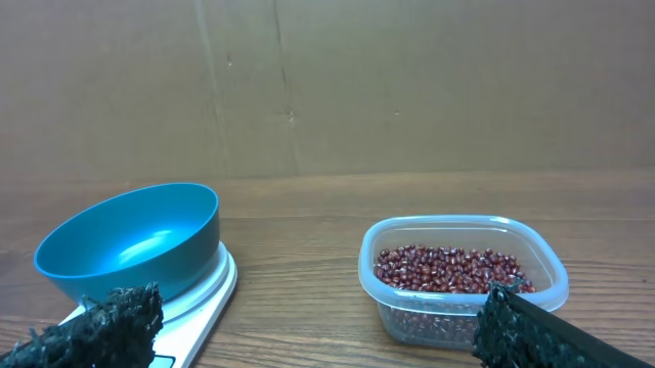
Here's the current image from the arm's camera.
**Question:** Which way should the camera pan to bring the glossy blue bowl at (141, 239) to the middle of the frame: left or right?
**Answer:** left

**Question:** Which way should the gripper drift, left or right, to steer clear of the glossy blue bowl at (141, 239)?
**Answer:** right

